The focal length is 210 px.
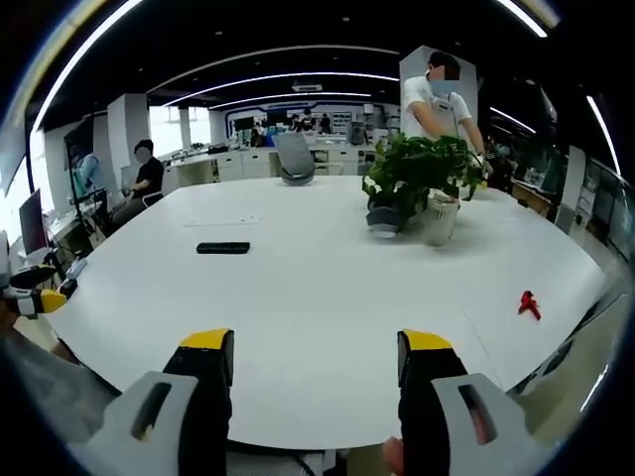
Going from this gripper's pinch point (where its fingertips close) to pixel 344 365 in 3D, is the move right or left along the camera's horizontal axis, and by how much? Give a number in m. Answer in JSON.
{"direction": "right", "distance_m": 0.027}

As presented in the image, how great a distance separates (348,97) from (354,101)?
0.662ft

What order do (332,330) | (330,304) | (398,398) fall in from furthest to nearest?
(330,304)
(332,330)
(398,398)

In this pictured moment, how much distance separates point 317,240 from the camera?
53.7 cm

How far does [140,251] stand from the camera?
1.631 ft

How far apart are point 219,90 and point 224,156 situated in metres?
3.44

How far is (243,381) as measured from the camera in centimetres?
21.9

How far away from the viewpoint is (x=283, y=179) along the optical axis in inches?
39.49

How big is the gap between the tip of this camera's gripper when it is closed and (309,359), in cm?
17.2

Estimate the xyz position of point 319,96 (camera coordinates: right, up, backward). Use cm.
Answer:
(10.1, 388.6, -481.8)

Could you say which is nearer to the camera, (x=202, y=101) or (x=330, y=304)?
(x=330, y=304)

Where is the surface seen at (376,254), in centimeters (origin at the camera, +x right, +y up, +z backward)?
(14.0, -3.8, -47.3)

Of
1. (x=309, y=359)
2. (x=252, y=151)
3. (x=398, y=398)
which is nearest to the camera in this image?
(x=398, y=398)

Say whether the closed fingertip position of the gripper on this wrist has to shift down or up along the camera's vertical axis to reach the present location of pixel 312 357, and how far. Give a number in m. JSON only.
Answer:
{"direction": "down", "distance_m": 0.112}

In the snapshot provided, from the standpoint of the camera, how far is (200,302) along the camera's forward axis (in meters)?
0.34

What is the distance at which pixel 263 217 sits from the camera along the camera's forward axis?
0.67 meters

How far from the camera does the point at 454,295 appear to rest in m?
0.34

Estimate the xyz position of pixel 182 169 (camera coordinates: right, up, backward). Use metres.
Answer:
(-2.004, 1.028, -2.542)

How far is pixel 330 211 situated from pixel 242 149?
272.8 cm

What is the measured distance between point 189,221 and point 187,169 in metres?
2.63

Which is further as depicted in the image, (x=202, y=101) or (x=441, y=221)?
(x=202, y=101)

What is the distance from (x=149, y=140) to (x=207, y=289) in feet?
8.38

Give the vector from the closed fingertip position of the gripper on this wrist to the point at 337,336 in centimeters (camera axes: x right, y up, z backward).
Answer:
(2.1, -9.3, -16.2)

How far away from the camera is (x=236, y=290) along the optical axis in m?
0.38

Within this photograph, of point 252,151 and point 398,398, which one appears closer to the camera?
point 398,398

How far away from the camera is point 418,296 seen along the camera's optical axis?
35.0 cm

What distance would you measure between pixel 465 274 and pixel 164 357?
0.62m
